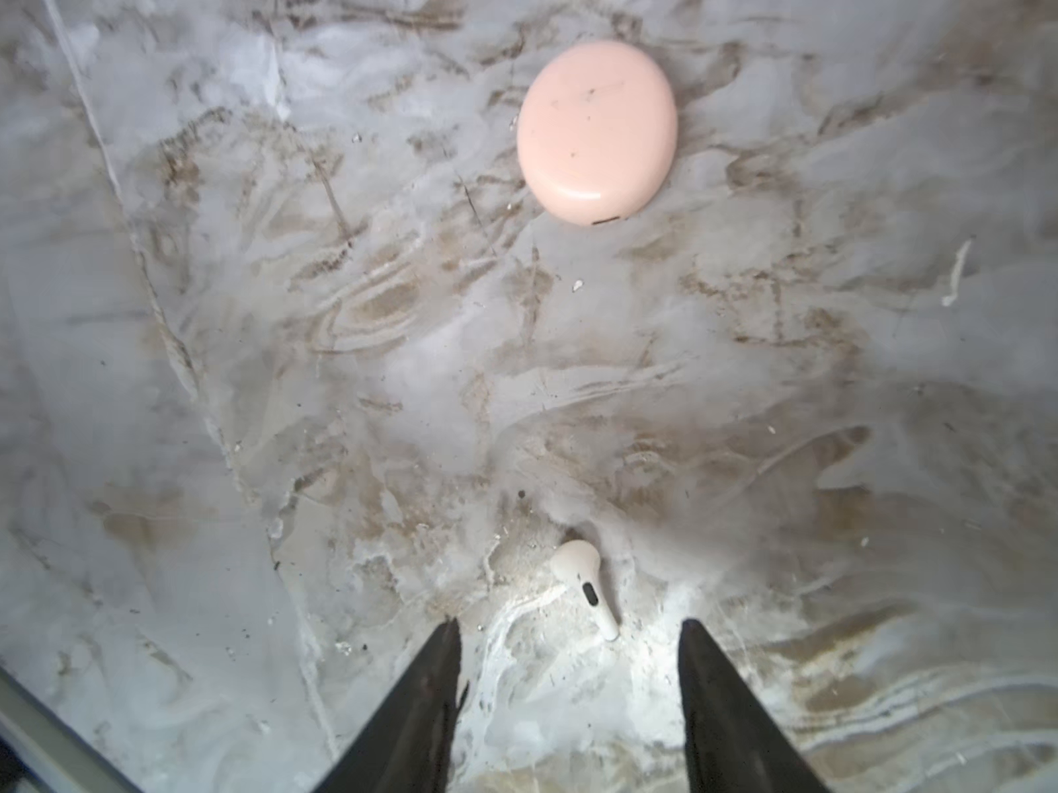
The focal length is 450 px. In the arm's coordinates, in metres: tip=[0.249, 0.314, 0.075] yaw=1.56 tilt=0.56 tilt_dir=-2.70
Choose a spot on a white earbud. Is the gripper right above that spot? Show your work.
White earbud: at (576, 560)
Spot straight below the gripper: (609, 556)
Offset right in the picture ≈ -0.011 m
Offset up in the picture ≈ -0.001 m
Picture right, in the arm's axes = (cos(yaw), sin(yaw)) = (cos(1.56), sin(1.56)) = (0.011, 1.000)
Picture up, in the arm's axes = (-sin(yaw), cos(yaw)) = (-1.000, 0.011)
Move = offset right × picture right + offset up × picture up = -0.011 × (0.011, 1.000) + (-0.001) × (-1.000, 0.011) = (0.001, -0.011) m
Goal = tip + move = (0.249, 0.314) + (0.001, -0.011) = (0.250, 0.303) m
Length of the move = √(0.001² + (-0.011)²) = 0.011 m
Lined up (within 0.02 m)? 0.011 < 0.02, so yes
